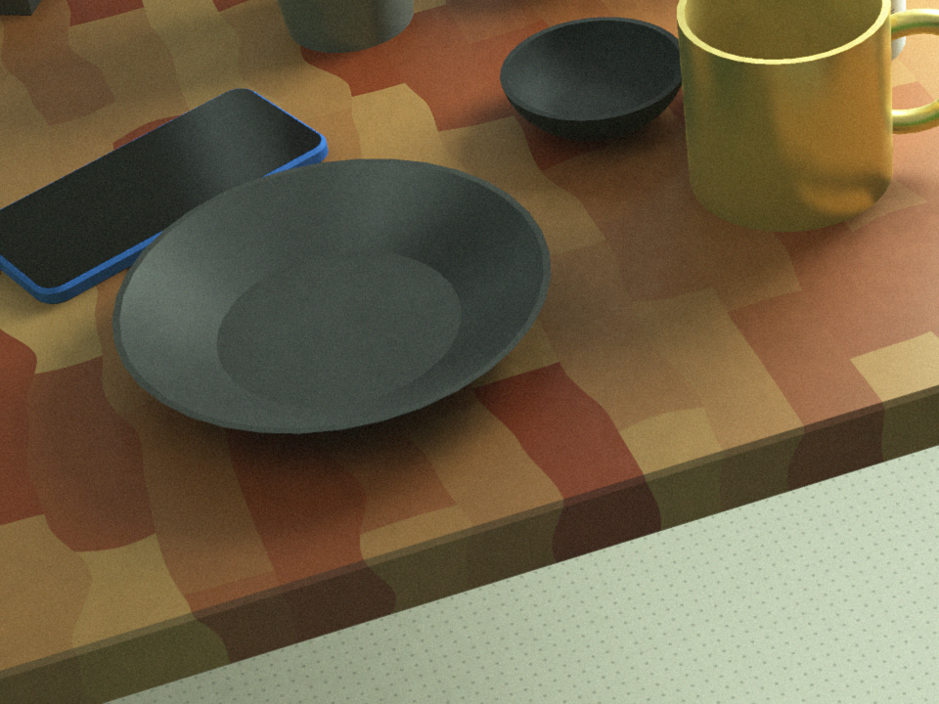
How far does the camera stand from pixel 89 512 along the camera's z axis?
895 mm

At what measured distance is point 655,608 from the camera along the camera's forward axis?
179.2 centimetres

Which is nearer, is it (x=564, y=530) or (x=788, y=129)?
(x=564, y=530)

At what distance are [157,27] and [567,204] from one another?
26.2cm

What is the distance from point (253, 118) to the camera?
1073 mm

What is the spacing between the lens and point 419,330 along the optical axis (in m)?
0.948

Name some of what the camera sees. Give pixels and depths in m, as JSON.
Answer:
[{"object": "phone", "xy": [146, 192], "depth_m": 1.039}, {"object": "plate", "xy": [332, 295], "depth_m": 0.973}]

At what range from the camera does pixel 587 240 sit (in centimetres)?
98.7

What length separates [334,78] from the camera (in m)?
1.106

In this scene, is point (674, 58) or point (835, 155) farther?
point (674, 58)

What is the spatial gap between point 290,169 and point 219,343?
0.093m

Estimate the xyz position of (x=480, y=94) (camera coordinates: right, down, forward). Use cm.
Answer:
(0.5, -11.5, 108.1)

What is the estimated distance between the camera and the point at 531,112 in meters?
1.021

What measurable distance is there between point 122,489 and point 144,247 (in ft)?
0.471

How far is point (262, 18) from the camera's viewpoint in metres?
1.156

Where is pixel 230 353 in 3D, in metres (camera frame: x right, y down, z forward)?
(-0.094, 0.001, 0.952)

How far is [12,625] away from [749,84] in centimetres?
34.5

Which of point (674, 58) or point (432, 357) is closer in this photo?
point (432, 357)
